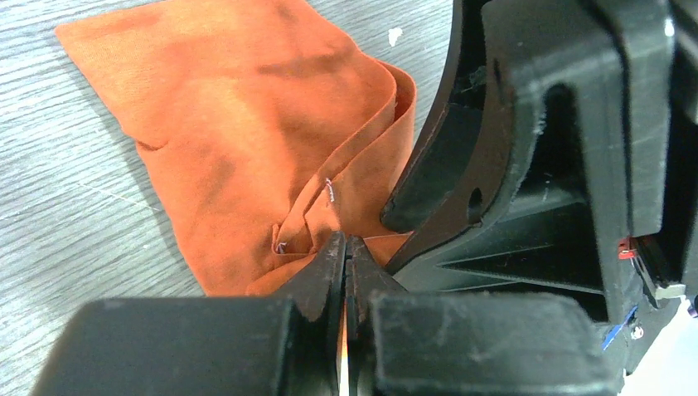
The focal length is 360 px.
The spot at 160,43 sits 5.0 in from the camera.
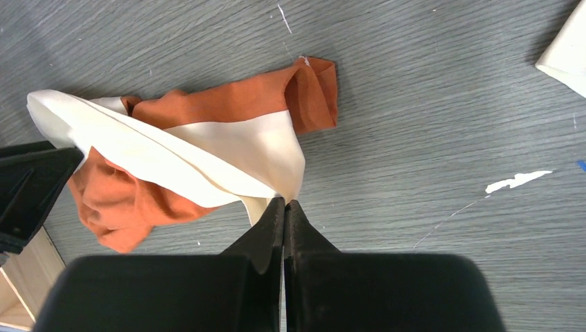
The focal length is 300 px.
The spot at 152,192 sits 8.0 in from the camera.
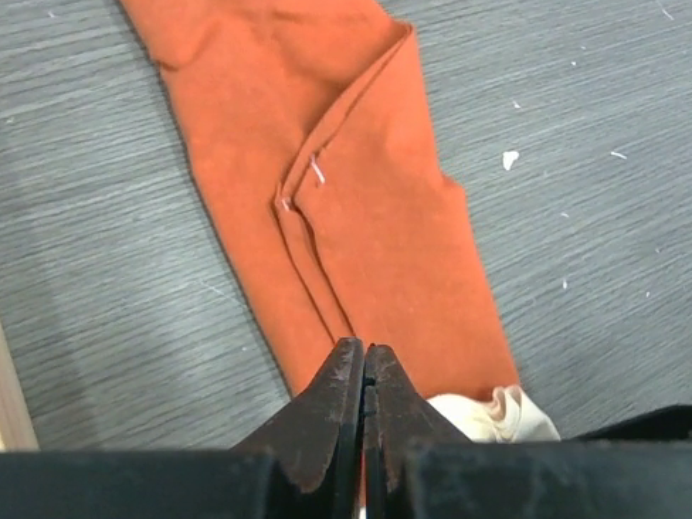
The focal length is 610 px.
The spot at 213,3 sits 9.3 in from the camera.
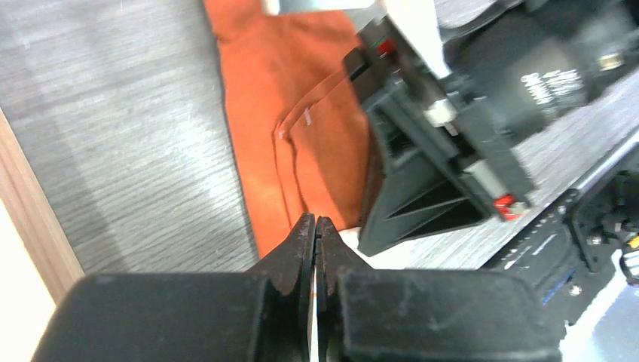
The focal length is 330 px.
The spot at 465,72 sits 5.0 in from the camera.
